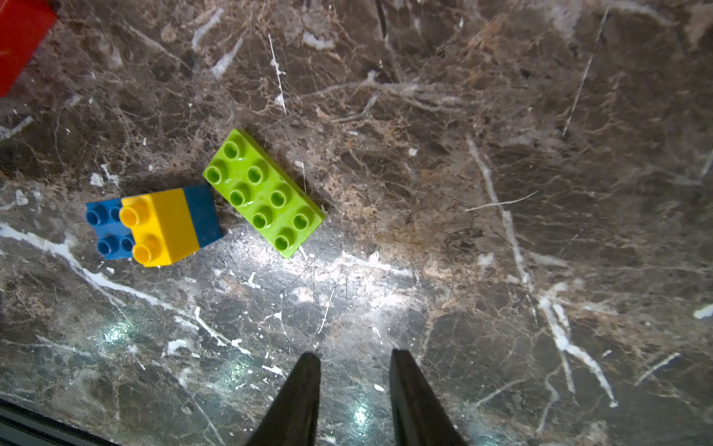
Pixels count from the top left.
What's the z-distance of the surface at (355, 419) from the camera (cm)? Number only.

17.7

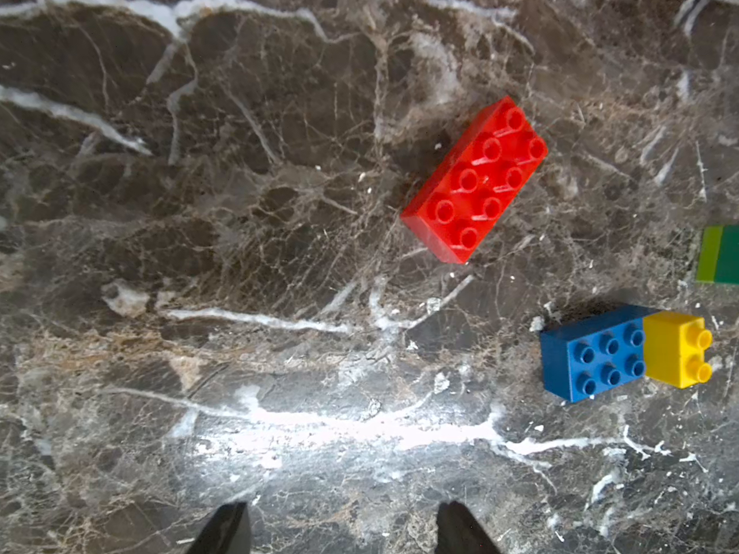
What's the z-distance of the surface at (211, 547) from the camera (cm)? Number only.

7.2

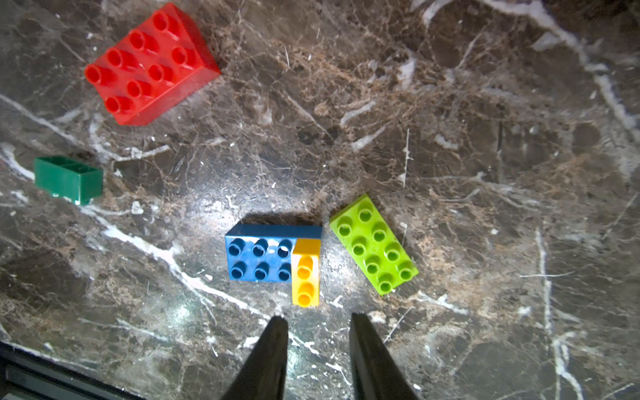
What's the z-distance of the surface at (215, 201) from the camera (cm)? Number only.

16.2

